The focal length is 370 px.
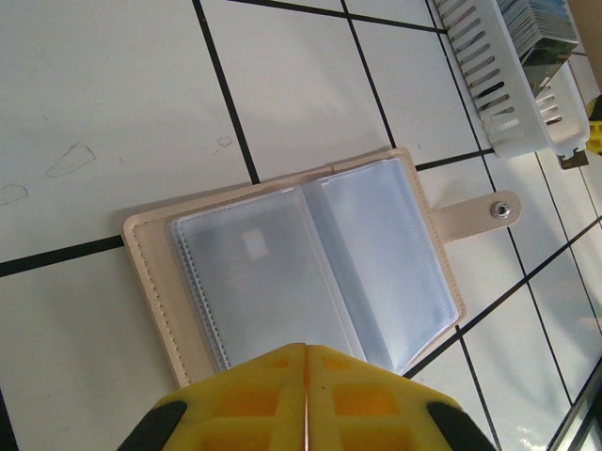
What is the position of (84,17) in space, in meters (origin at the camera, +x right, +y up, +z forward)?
(-0.077, 0.076, 0.132)

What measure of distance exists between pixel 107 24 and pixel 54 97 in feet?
0.12

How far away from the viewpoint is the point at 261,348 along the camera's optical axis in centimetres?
13.5

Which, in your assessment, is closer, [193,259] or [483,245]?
[193,259]

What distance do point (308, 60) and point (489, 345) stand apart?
19.9cm

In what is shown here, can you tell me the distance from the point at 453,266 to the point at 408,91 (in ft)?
0.38

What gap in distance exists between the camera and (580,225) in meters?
0.36

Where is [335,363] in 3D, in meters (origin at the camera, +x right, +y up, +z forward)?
(0.008, -0.029, 0.080)

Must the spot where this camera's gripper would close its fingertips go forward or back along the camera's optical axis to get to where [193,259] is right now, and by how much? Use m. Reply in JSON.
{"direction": "forward", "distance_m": 0.036}

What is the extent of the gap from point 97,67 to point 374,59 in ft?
0.52

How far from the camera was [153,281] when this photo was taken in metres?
0.12

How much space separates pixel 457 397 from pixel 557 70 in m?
0.26

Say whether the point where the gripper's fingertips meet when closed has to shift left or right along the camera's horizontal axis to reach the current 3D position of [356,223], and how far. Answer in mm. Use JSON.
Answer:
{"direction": "right", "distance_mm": 26}

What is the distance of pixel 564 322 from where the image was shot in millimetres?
295

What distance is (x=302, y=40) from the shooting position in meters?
0.19

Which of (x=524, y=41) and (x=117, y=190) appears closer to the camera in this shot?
(x=117, y=190)

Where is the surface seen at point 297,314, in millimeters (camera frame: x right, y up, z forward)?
(-1, -34, 146)

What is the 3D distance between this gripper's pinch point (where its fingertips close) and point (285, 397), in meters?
0.03

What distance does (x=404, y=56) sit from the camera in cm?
24.7

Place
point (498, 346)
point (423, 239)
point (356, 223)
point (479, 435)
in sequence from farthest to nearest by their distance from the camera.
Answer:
point (498, 346) > point (423, 239) > point (356, 223) > point (479, 435)

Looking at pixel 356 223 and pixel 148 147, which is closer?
pixel 148 147

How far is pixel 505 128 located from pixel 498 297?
125mm

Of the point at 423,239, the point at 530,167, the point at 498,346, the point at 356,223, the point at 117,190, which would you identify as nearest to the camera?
the point at 117,190

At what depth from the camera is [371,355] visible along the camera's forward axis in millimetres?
161

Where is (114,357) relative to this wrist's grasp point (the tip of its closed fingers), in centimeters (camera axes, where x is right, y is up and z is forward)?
(-5.9, -0.6, 2.1)

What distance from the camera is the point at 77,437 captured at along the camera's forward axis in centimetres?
10.5

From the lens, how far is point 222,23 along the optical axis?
0.548 ft
